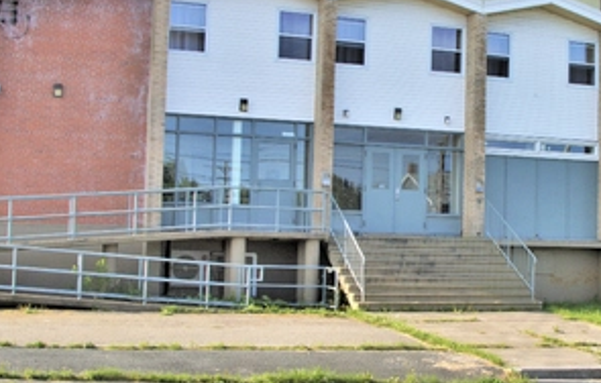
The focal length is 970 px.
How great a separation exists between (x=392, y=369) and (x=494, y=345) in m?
2.93

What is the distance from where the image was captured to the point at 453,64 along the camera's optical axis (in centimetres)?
2541

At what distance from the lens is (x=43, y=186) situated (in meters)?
23.1

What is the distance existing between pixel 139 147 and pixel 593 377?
13.8 meters

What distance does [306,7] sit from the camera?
2442cm

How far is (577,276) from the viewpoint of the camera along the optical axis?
25759mm

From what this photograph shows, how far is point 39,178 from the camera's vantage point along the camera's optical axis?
2312cm

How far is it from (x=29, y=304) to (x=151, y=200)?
430 centimetres

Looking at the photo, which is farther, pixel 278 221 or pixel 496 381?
pixel 278 221

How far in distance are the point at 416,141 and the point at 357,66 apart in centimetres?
248

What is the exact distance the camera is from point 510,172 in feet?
83.9

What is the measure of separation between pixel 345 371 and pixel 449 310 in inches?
340

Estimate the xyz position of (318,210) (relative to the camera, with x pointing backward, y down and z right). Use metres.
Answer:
(-23.33, 0.46, 0.45)

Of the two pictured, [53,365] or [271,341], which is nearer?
[53,365]

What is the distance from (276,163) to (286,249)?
212cm

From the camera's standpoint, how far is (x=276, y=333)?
1598 cm

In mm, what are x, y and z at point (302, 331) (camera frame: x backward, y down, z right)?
(-16369, 2321, 50)

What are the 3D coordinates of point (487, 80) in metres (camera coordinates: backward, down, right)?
(-25.59, -2.98, 5.01)

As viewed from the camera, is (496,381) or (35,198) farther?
(35,198)

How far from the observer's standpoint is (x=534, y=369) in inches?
486

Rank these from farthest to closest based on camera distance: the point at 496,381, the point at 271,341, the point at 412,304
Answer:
the point at 412,304 → the point at 271,341 → the point at 496,381

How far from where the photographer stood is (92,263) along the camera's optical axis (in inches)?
895

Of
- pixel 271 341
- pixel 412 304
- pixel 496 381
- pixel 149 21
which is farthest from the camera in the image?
pixel 149 21
